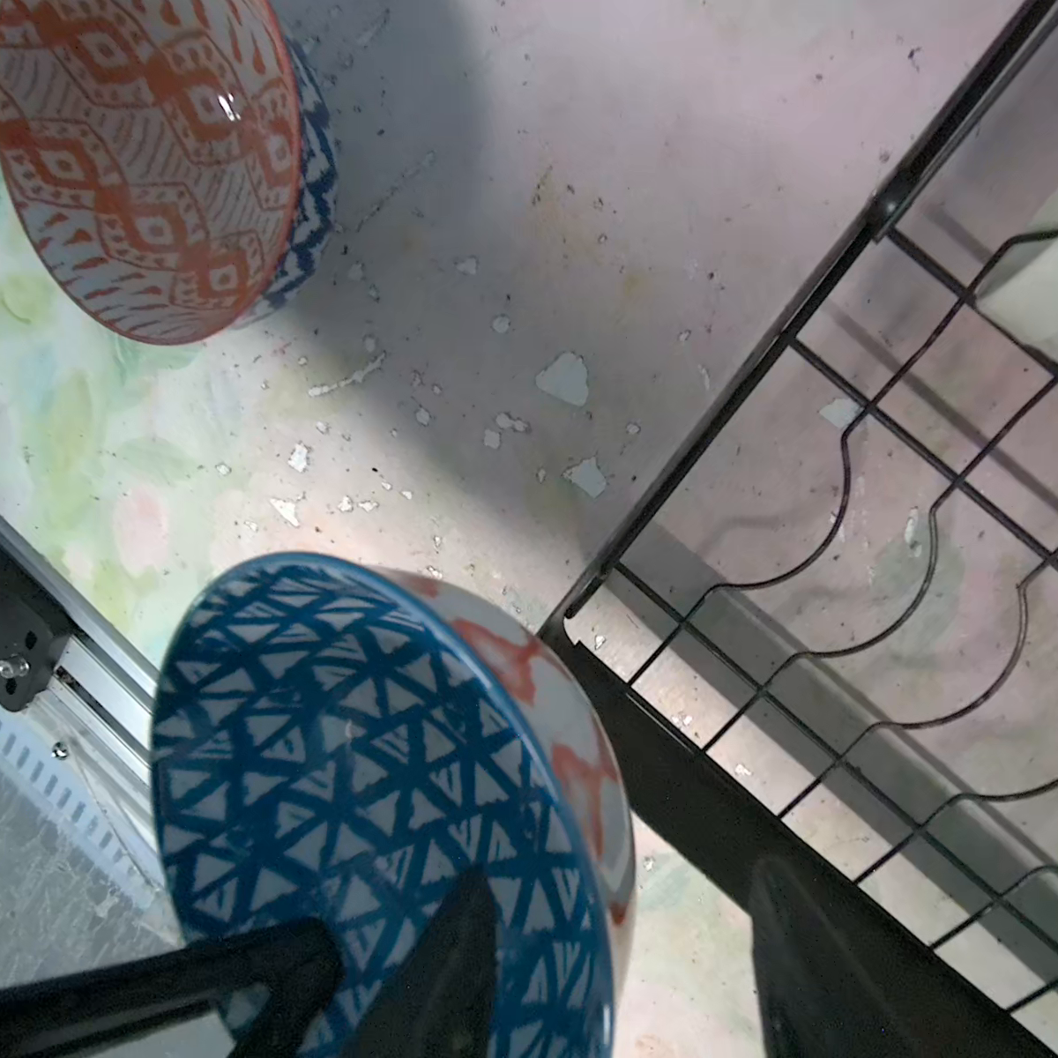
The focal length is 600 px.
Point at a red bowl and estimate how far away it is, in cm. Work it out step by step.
Pixel: (148, 166)
Endpoints: (3, 172), (335, 172)
Apparent size = 335 - 3 = 332 px
Real size ≈ 11.0 cm
Depth = focal length * real size / apparent size = 600 * 11.0 / 332 = 19.9 cm
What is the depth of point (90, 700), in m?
0.333
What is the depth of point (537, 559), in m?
0.249
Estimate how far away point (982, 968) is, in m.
0.235
